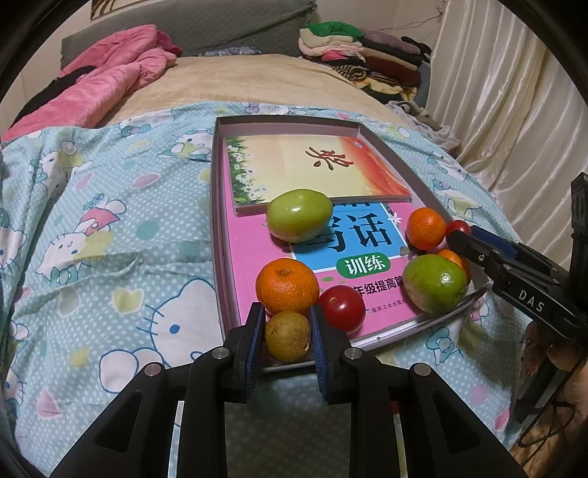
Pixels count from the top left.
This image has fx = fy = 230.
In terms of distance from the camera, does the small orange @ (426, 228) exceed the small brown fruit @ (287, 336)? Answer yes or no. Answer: Yes.
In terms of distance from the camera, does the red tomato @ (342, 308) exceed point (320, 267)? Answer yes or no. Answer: No.
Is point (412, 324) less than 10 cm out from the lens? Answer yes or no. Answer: No.
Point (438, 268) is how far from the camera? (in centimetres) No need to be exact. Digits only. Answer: 13
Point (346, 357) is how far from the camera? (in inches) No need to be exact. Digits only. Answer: 3
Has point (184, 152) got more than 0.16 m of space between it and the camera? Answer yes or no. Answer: Yes.
